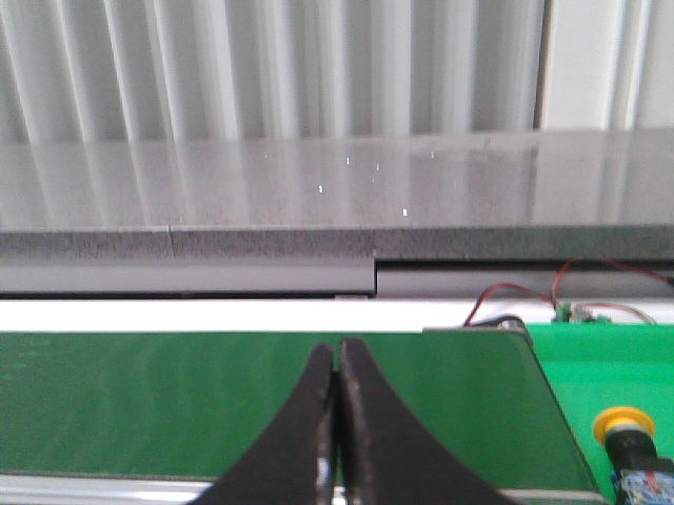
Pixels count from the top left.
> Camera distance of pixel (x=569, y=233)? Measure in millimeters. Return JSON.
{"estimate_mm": 530}
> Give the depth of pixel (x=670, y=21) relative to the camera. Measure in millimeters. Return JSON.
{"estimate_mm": 907}
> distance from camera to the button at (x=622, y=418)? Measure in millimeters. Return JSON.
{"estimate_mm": 354}
